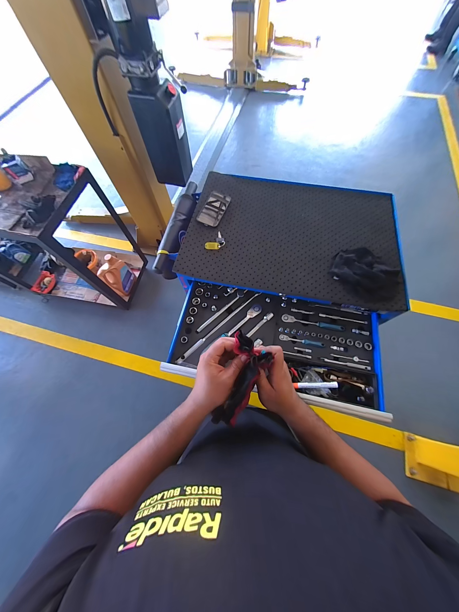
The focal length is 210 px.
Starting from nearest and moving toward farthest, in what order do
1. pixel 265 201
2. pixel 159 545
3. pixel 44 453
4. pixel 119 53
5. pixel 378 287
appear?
pixel 159 545 → pixel 378 287 → pixel 265 201 → pixel 119 53 → pixel 44 453

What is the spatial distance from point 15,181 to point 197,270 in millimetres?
1322

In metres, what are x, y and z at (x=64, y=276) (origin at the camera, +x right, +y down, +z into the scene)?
(-1.455, -0.262, 1.828)

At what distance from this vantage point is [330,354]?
0.615 m

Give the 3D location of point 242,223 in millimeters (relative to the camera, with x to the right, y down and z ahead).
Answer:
(45, -283, 715)

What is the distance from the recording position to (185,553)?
175 millimetres

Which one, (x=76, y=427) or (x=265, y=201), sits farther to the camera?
(x=76, y=427)

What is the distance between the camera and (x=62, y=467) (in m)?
1.368

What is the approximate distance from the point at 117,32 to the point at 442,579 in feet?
5.195

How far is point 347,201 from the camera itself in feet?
2.435

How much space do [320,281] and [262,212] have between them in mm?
322

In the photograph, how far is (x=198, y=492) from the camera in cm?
23.1

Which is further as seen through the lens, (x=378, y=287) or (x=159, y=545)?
(x=378, y=287)

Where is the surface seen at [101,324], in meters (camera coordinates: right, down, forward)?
(-1.035, 0.148, 1.675)

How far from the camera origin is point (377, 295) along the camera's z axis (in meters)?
0.577

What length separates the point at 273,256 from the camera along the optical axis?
2.155 feet

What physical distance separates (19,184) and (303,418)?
1.732 m

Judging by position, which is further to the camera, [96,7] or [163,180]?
[163,180]

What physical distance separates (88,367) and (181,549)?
1.729m

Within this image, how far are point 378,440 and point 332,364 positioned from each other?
135.5cm

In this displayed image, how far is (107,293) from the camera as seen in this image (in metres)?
1.429

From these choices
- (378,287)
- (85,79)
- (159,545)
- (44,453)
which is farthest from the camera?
(44,453)

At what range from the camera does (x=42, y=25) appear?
0.863 m
